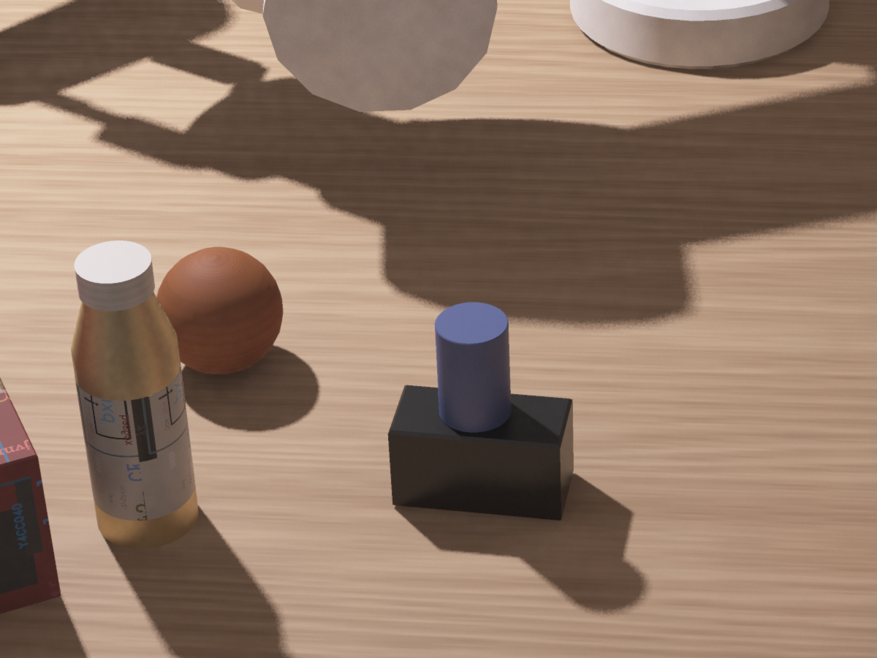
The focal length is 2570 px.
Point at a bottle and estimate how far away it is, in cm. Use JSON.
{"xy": [131, 400], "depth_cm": 101.1}
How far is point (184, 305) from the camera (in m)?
1.118
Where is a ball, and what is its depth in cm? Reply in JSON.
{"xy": [221, 309], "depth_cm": 111.5}
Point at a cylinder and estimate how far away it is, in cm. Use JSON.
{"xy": [473, 367], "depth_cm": 102.5}
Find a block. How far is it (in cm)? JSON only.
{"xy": [484, 461], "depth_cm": 104.6}
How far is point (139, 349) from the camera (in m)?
1.003
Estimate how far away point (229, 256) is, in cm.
112.8
